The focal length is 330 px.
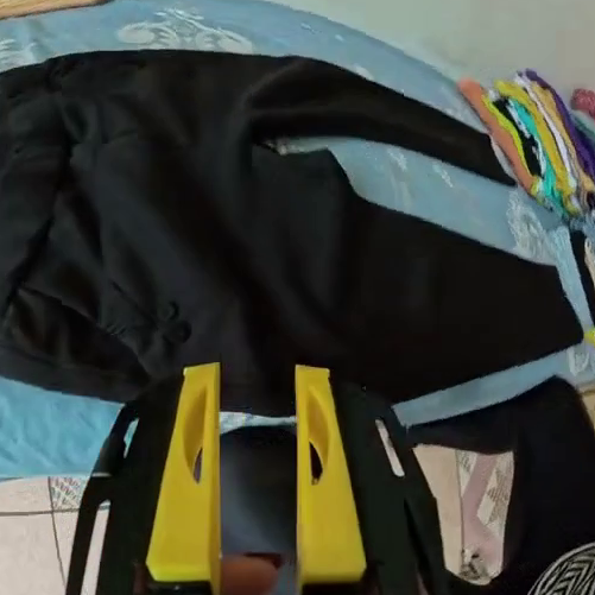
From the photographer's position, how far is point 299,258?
1.177 ft

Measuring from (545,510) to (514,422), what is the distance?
7.67 inches

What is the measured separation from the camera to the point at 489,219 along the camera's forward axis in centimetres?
66.0

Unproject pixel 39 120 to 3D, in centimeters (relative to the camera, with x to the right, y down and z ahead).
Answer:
(-28.8, -23.3, 30.0)

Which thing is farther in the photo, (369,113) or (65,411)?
(369,113)

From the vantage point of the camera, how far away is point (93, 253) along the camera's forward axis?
0.265 meters

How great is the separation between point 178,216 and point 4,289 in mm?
174

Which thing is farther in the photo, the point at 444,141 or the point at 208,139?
the point at 444,141

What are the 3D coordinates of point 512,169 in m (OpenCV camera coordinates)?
(0.644, -0.417, 0.884)

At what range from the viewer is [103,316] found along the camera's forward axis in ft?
0.817

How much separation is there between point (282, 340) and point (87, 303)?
0.570 ft

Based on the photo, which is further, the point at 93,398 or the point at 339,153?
the point at 339,153

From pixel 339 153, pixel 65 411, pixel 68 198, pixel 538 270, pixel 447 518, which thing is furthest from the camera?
pixel 447 518

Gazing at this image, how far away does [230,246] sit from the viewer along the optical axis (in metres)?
0.333

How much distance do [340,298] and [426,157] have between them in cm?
45.9

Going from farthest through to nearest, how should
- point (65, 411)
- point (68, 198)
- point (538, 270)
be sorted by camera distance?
point (538, 270)
point (68, 198)
point (65, 411)

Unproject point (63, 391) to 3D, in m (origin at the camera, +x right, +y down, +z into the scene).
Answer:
(-0.184, 0.065, 0.214)

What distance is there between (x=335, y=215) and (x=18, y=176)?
0.347 metres

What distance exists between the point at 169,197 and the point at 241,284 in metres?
0.117

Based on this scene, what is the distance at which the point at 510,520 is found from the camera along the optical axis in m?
0.429

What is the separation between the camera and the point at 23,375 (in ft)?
0.658

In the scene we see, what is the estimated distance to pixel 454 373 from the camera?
394mm

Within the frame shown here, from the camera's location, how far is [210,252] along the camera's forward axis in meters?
0.317
